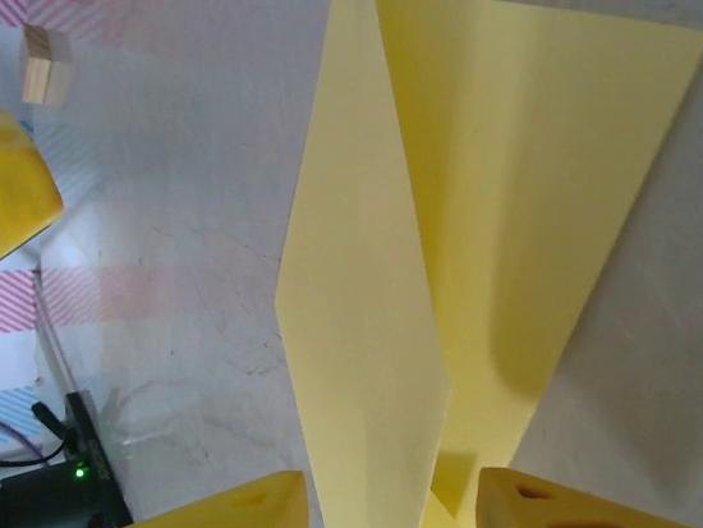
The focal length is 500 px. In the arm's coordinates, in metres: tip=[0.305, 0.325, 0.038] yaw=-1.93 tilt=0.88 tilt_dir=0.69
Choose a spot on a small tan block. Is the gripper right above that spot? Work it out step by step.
Small tan block: at (44, 62)
Spot straight below the gripper: (475, 461)
Error right in the image ≈ -0.397 m
Error up in the image ≈ 0.208 m
Image right, in the arm's axes = (cos(yaw), sin(yaw)) = (cos(-1.93), sin(-1.93)) = (-0.352, -0.936)
Image up, in the arm's axes = (-sin(yaw), cos(yaw)) = (0.936, -0.352)
Move = error right × image right + error up × image up = -0.397 × (-0.352, -0.936) + 0.208 × (0.936, -0.352) = (0.334, 0.298) m
New position = tip + move = (0.305, 0.325) + (0.334, 0.298) = (0.639, 0.623) m
Length of the move = √(0.334² + 0.298²) = 0.448 m
Lined up (within 0.02 m)? 0.448 ≥ 0.02, so no
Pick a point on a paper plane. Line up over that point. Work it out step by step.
Paper plane: at (490, 216)
Spot straight below the gripper: (475, 461)
Error right in the image ≈ 0.006 m
Error up in the image ≈ 0.052 m
Image right, in the arm's axes = (cos(yaw), sin(yaw)) = (cos(-1.93), sin(-1.93)) = (-0.352, -0.936)
Image up, in the arm's axes = (-sin(yaw), cos(yaw)) = (0.936, -0.352)
Move = error right × image right + error up × image up = 0.006 × (-0.352, -0.936) + 0.052 × (0.936, -0.352) = (0.047, -0.024) m
New position = tip + move = (0.305, 0.325) + (0.047, -0.024) = (0.352, 0.301) m
Length of the move = √(0.047² + (-0.024)²) = 0.053 m
Lined up before the move (within 0.02 m)? 0.053 ≥ 0.02, so no
